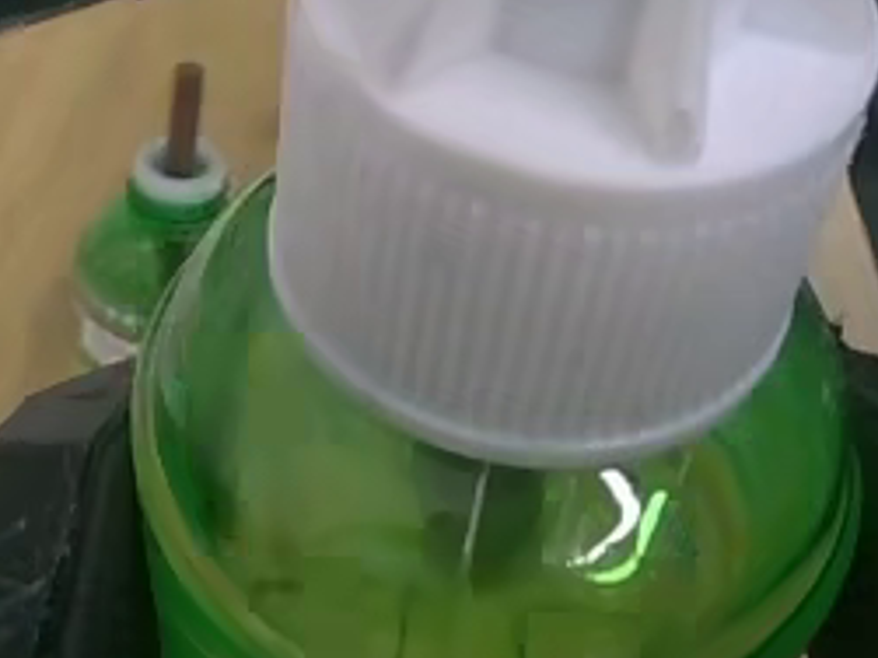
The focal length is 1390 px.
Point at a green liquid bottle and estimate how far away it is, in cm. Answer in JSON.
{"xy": [508, 547], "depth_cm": 6.6}
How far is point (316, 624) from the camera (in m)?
0.070
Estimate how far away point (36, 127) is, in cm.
39.7
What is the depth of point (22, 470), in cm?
7.5
